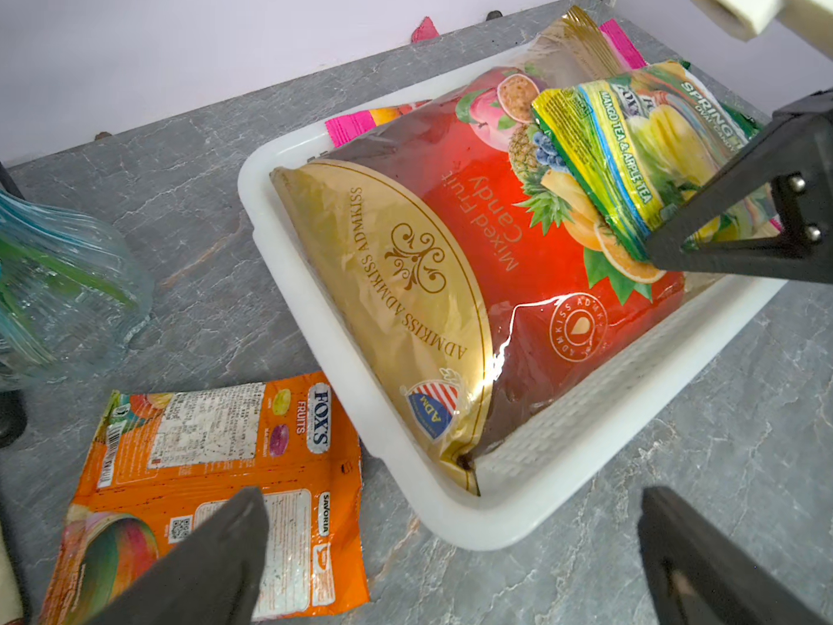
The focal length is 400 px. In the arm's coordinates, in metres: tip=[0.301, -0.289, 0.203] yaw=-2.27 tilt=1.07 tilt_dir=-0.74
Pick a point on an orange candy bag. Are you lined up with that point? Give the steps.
Orange candy bag: at (220, 455)
Where the gripper would land if lowered vertically: (432, 534)
Gap right in the image ~ -0.128 m
Gap up in the image ~ 0.043 m
Image right, in the arm's axes = (cos(yaw), sin(yaw)) = (cos(-2.27), sin(-2.27)) = (-0.644, -0.765)
Image up, in the arm's axes = (-sin(yaw), cos(yaw)) = (0.765, -0.644)
Move = gap right * image right + gap up * image up = -0.128 * (-0.644, -0.765) + 0.043 * (0.765, -0.644) = (0.115, 0.070) m
Target = tip + move = (0.301, -0.289) + (0.115, 0.070) = (0.416, -0.219) m
Length of the move = sqrt(0.115**2 + 0.070**2) = 0.135 m
Lined up (within 0.02 m)? 0.135 >= 0.02, so no
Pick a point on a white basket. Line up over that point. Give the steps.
White basket: at (331, 326)
Where the gripper would land if lowered vertically: (432, 534)
Gap right in the image ~ -0.056 m
Gap up in the image ~ 0.088 m
Image right, in the arm's axes = (cos(yaw), sin(yaw)) = (cos(-2.27), sin(-2.27)) = (-0.644, -0.765)
Image up, in the arm's axes = (-sin(yaw), cos(yaw)) = (0.765, -0.644)
Move = gap right * image right + gap up * image up = -0.056 * (-0.644, -0.765) + 0.088 * (0.765, -0.644) = (0.103, -0.014) m
Target = tip + move = (0.301, -0.289) + (0.103, -0.014) = (0.404, -0.303) m
Length of the move = sqrt(0.103**2 + (-0.014)**2) = 0.104 m
Lined up before moving (within 0.02 m)? 0.104 >= 0.02, so no
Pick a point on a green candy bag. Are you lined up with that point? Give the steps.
Green candy bag: at (642, 143)
Where the gripper would land if lowered vertically: (432, 534)
Gap right in the image ~ 0.112 m
Gap up in the image ~ 0.174 m
Image right, in the arm's axes = (cos(yaw), sin(yaw)) = (cos(-2.27), sin(-2.27)) = (-0.644, -0.765)
Image up, in the arm's axes = (-sin(yaw), cos(yaw)) = (0.765, -0.644)
Move = gap right * image right + gap up * image up = 0.112 * (-0.644, -0.765) + 0.174 * (0.765, -0.644) = (0.061, -0.198) m
Target = tip + move = (0.301, -0.289) + (0.061, -0.198) = (0.362, -0.487) m
Length of the move = sqrt(0.061**2 + (-0.198)**2) = 0.207 m
Lined up (within 0.02 m)? 0.207 >= 0.02, so no
